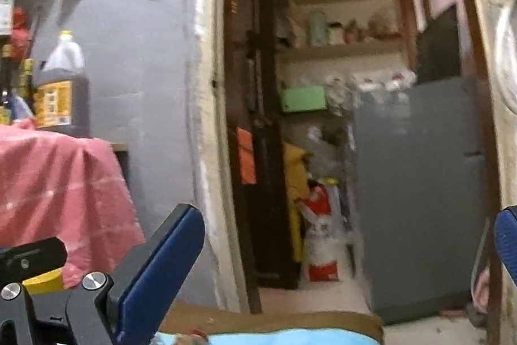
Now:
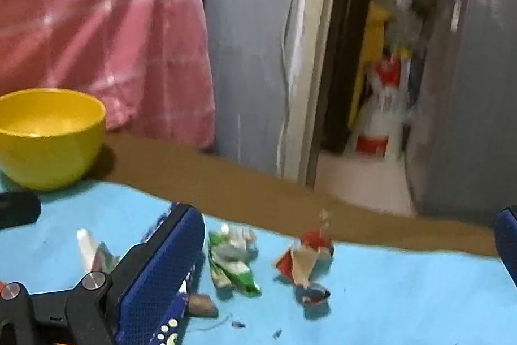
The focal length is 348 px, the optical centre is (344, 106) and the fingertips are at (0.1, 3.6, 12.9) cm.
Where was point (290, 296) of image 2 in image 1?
out of view
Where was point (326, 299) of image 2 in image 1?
out of view
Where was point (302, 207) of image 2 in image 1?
[197, 318]
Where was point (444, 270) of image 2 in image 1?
[286, 341]
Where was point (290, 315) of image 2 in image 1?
out of view
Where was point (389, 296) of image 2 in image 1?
out of view
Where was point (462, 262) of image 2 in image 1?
[301, 334]
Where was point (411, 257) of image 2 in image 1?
[263, 336]
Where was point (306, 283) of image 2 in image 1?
out of view
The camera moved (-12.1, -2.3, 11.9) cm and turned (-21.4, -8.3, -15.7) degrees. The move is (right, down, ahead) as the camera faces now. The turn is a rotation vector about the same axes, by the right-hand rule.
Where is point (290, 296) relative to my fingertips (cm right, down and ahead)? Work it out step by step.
In image 1: out of view, so can't triangulate
Depth ≈ 19.8 cm
Right of the camera ≈ -3.5 cm
Down from the camera ≈ 12.2 cm
Offset = (right, down, depth) - fingertips = (-3.5, 12.2, 19.8) - (0.1, 3.6, 12.9) = (-3.6, 8.6, 6.9) cm
Between the fingers? no
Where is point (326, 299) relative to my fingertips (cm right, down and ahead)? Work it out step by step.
In image 1: out of view, so can't triangulate
Depth ≈ 17.7 cm
Right of the camera ≈ -1.0 cm
Down from the camera ≈ 11.1 cm
Offset = (right, down, depth) - fingertips = (-1.0, 11.1, 17.7) - (0.1, 3.6, 12.9) = (-1.1, 7.5, 4.8) cm
Between the fingers? no
